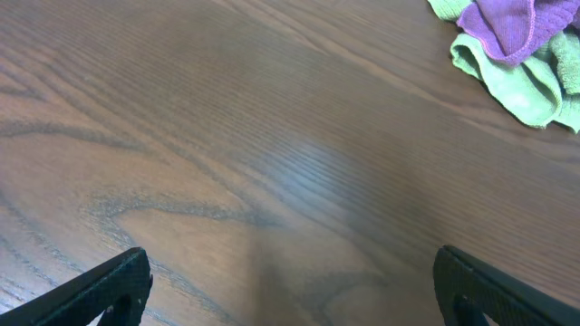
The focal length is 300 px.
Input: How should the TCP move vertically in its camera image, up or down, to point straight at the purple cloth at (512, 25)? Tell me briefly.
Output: In the picture, up.
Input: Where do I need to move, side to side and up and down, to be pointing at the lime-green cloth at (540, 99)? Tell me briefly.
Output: 263 mm right and 4 mm up.
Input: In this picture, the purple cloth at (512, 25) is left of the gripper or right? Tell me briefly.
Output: Should be right.
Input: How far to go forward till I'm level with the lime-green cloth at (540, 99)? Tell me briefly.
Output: 235 mm ahead.
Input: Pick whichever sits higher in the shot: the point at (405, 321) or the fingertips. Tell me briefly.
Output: The fingertips are higher in the shot.
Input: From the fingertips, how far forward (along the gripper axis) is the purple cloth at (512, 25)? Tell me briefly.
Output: Still 255 mm.
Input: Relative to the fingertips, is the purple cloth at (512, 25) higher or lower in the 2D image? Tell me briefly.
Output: In the 2D image, the purple cloth at (512, 25) appears higher than the fingertips.
